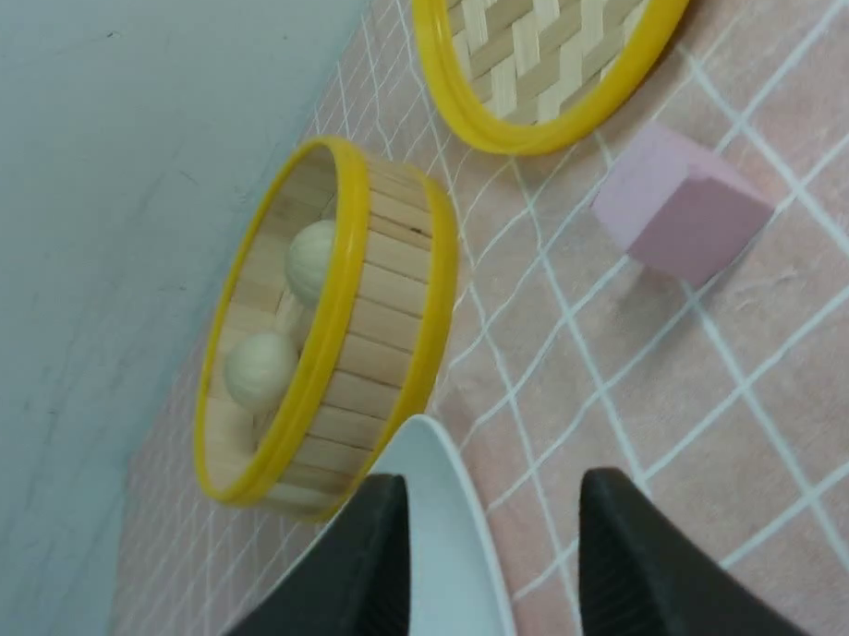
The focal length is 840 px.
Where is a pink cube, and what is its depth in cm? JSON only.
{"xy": [682, 212], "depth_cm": 24.9}
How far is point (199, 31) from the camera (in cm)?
75.2
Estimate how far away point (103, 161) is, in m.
0.823
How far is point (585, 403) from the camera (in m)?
0.307
